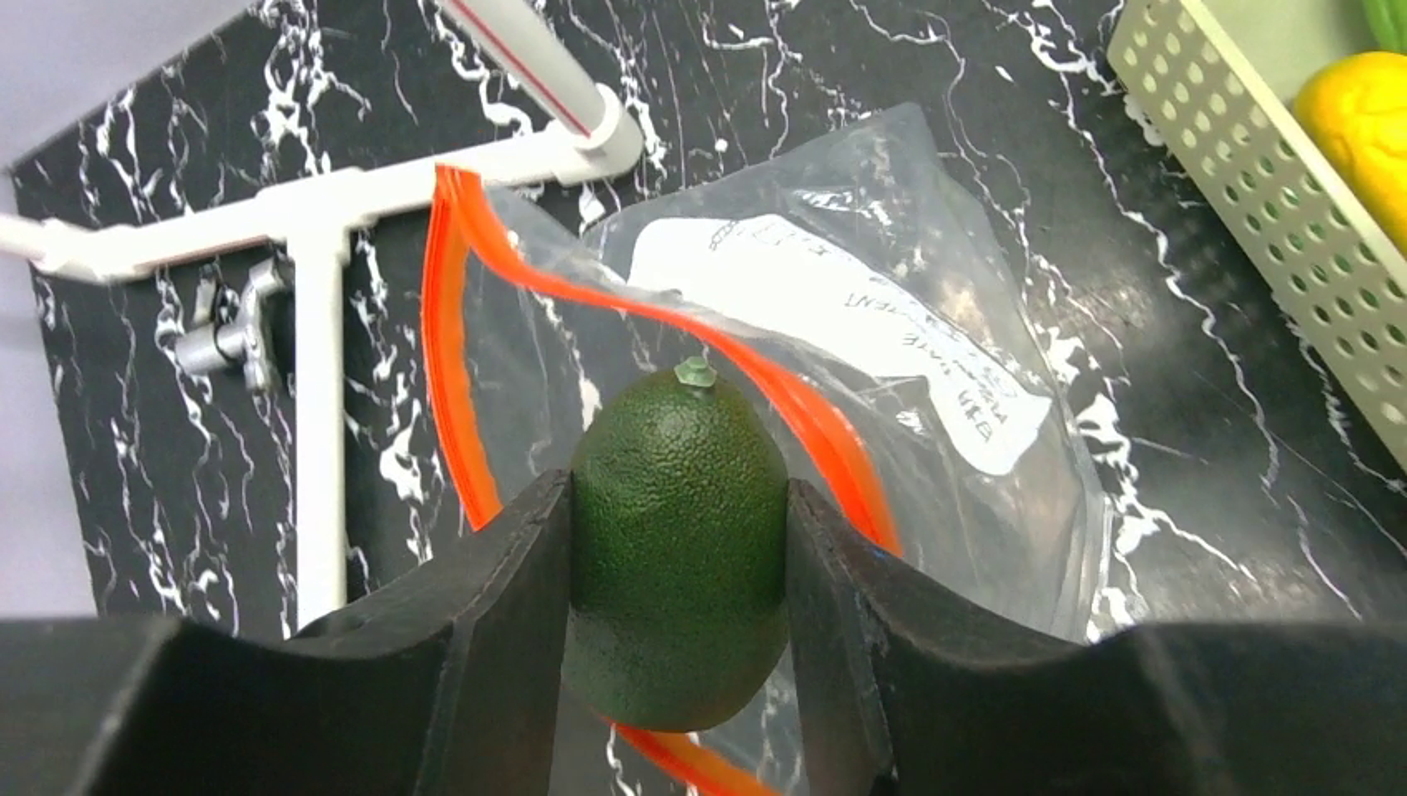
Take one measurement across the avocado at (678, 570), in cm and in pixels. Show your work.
True span: about 7.3 cm
Edges: (672, 732), (687, 361)
Apparent span = sqrt((687 - 672)^2 + (732 - 361)^2) = 371 px
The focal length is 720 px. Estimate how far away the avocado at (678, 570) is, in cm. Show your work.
Distance from the camera = focal length * true span / apparent span = 720 * 7.3 / 371 = 14.2 cm
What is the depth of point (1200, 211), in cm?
31.7
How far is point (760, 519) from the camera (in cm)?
13.3
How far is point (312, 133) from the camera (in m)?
0.46
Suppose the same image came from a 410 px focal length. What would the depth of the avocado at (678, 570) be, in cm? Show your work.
Distance from the camera = focal length * true span / apparent span = 410 * 7.3 / 371 = 8.1 cm
